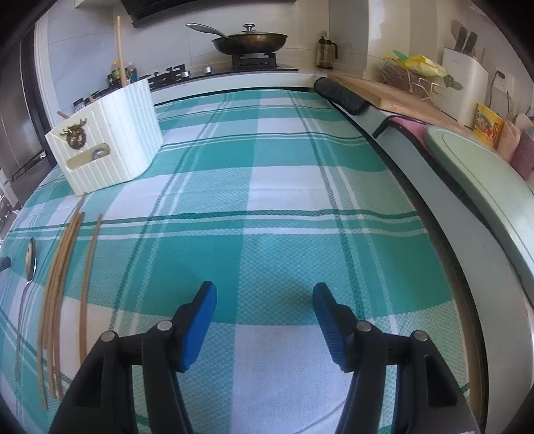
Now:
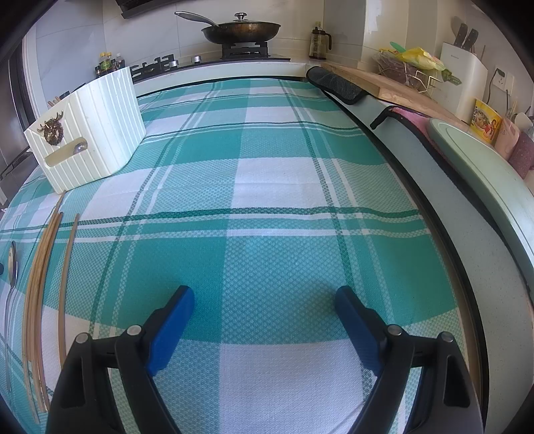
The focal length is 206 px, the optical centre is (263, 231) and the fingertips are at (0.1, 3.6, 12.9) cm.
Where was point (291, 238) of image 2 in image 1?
[299, 236]
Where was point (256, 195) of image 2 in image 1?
[269, 199]
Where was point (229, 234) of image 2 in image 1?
[245, 232]
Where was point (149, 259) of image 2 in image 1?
[173, 254]
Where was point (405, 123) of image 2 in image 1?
[403, 131]
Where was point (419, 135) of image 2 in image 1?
[415, 143]
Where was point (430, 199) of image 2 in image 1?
[427, 201]
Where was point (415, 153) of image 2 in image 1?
[413, 159]
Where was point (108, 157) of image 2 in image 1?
[129, 163]
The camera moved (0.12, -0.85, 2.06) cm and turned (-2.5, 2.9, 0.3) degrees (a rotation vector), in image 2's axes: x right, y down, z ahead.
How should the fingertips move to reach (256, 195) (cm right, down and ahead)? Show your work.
In image 1: (269, 199)
Lens distortion: small
Corrected for the turn = (269, 199) rotated by (2.5, -2.9, -0.3) degrees = (258, 190)
Shift in y = 190 − 195 = -5 px, too small to triangulate
Depth ≈ 16.9 cm
Right of the camera = (x − centre x) × depth ÷ focal length = (256 − 263) × 16.9 ÷ 206 = -0.6 cm
Down from the camera = (y − centre y) × depth ÷ focal length = (195 − 231) × 16.9 ÷ 206 = -3.0 cm
Offset = (right, down, depth) − fingertips = (-0.6, -3.0, 16.9) − (0.1, 3.6, 12.9) = (-0.7, -6.6, 4.0) cm
Would closing now pinch that exact spot? no
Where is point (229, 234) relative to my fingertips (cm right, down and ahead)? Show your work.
In image 1: (245, 232)
Lens distortion: small
Corrected for the turn = (245, 232) rotated by (2.5, -2.9, -0.3) degrees = (234, 223)
Shift in y = 223 − 234 = -11 px
Pixels from centre = 223 − 231 = -8 px
Depth = (focal length × move down − pixels from centre × move ahead) ÷ shift = (206 × (-0.85) − (-8) × 2.06) ÷ (-11) = (-175.1 − (-16.48)) ÷ (-11) = -158.62 ÷ (-11) = 14.4 cm
Right of the camera = (x − centre x) × depth ÷ focal length = (229 − 263) × 14.4 ÷ 206 = -2.4 cm
Down from the camera = (y − centre y) × depth ÷ focal length = (234 − 231) × 14.4 ÷ 206 = 0.2 cm
Offset = (right, down, depth) − fingertips = (-2.4, 0.2, 14.4) − (0.1, 3.6, 12.9) = (-2.5, -3.4, 1.5) cm
Would closing now pinch that exact spot? no
